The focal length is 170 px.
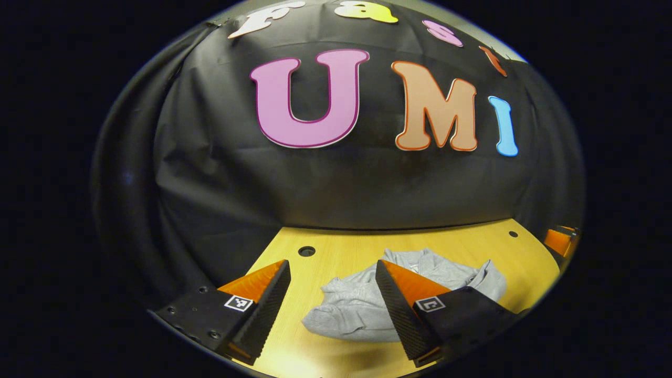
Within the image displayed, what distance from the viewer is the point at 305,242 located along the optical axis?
54.1 centimetres

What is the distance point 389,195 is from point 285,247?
379 mm

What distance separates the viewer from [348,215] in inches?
18.70

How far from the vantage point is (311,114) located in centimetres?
34.8

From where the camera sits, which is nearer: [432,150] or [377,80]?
[377,80]

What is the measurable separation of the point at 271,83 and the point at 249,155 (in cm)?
22.8

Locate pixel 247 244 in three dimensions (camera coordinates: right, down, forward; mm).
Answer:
(-312, 213, 509)

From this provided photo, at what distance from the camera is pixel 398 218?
0.463 metres

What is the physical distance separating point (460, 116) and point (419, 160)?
19.2 cm

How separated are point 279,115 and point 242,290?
39.7 centimetres

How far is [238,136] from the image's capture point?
0.388 meters

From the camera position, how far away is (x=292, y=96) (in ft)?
1.080

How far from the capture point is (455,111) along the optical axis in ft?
0.985

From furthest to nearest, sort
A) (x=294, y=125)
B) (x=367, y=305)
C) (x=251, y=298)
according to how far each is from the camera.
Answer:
(x=294, y=125), (x=367, y=305), (x=251, y=298)

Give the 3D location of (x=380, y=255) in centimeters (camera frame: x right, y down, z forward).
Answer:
(14.0, 22.4, 47.0)

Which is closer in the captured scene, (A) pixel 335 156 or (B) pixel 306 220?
(A) pixel 335 156

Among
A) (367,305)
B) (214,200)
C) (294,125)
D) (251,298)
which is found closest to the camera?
(251,298)

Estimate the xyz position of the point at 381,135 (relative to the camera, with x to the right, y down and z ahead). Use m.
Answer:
(0.107, -0.148, 0.364)

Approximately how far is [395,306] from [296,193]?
416 millimetres

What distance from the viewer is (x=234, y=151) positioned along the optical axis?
0.408 meters

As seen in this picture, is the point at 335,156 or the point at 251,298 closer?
the point at 251,298

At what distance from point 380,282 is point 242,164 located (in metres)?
0.468

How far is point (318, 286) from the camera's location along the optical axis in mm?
359
